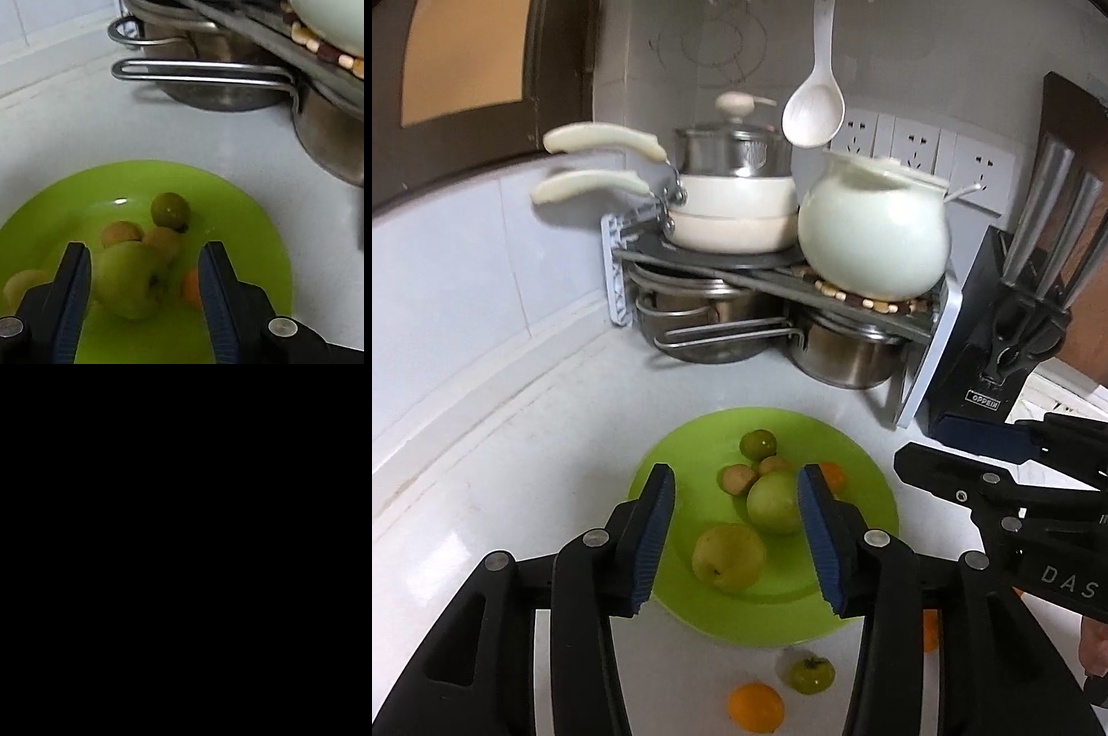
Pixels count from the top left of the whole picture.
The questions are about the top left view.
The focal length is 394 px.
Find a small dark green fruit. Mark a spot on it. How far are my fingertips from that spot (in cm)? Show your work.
Where the fingertips would meet: at (148, 254), depth ≈ 12.9 cm
Small dark green fruit: at (171, 211), depth ≈ 27.6 cm
Forward = object depth − fingertip depth = 27.6 − 12.9 = 14.7 cm
Right of the fingertips ≈ 1.7 cm
Down from the fingertips ≈ 1.0 cm
Total distance = √(forward² + right² + down²) = √(14.7² + 1.7² + 1.0²) = 14.8 cm
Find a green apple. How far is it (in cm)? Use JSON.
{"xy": [132, 280], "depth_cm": 21.9}
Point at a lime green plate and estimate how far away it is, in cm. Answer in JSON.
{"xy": [241, 219], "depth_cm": 27.4}
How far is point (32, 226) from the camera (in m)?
0.295
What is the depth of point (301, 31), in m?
0.240
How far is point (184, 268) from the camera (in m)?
0.263
